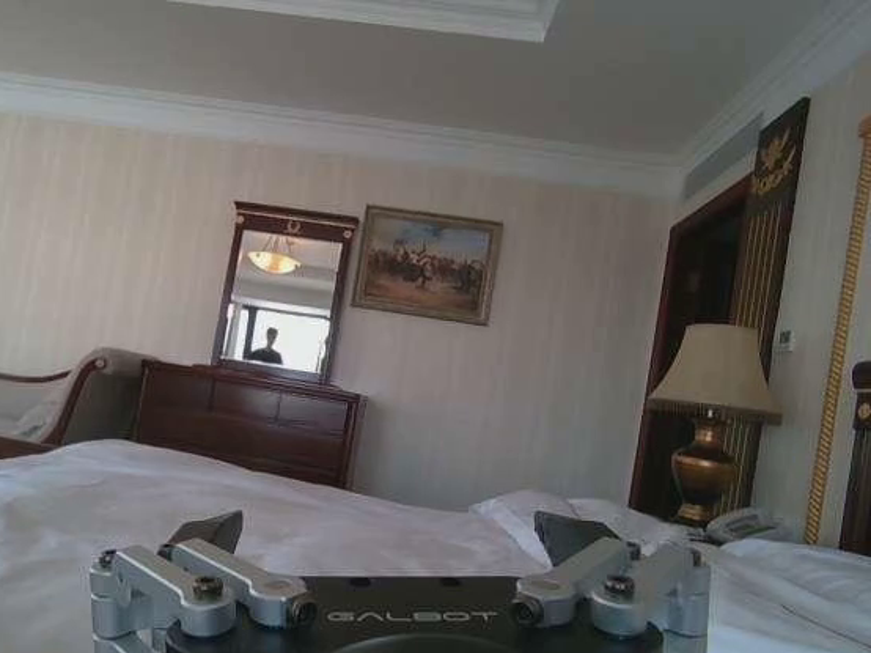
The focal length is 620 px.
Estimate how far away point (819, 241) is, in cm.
210.1
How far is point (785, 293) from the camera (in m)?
2.25
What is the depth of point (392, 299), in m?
3.58
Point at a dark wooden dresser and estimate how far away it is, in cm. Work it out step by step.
Location: (264, 424)
Edges: (140, 401), (354, 440)
Apparent size = √((354 − 140)² + (440 − 401)²) = 218 px
Physical size ≈ 112.8 cm
Distance = focal length × physical size ÷ apparent size = 620 × 112.8 ÷ 218 = 320.8 cm
